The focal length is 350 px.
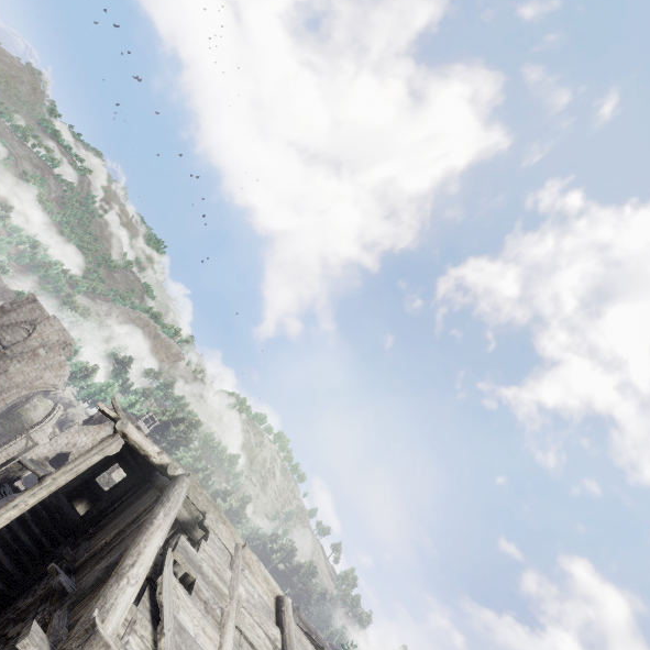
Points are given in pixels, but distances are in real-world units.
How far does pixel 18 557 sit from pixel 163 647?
932 cm

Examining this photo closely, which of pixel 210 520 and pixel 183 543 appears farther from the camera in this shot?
pixel 210 520

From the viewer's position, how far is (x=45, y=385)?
3327 centimetres

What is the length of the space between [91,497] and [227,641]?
10248 millimetres

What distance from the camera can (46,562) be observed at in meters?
10.8

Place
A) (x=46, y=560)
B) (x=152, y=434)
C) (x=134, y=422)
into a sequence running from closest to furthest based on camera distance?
(x=46, y=560) < (x=134, y=422) < (x=152, y=434)

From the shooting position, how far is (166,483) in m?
10.4

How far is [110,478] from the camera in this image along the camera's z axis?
35.0 meters

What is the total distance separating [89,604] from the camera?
6.08m

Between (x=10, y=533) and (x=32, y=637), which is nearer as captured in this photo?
(x=32, y=637)

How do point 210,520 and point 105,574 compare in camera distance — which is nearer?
point 105,574

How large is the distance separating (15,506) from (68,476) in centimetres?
108

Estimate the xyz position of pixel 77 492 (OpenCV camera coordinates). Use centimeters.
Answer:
(-988, 666, 1405)

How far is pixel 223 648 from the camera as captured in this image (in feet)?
23.2

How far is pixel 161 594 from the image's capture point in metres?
6.30

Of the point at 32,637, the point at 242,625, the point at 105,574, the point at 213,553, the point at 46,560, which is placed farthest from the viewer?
the point at 46,560

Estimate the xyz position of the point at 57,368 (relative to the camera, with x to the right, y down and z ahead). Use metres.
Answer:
(-26.15, 4.31, 34.18)

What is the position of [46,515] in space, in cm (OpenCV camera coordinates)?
(-912, 622, 1154)

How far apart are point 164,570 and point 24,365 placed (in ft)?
119

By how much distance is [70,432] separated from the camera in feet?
110

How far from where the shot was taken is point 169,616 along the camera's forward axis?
6.25 meters

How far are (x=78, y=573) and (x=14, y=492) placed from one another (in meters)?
29.6

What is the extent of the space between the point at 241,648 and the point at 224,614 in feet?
2.42
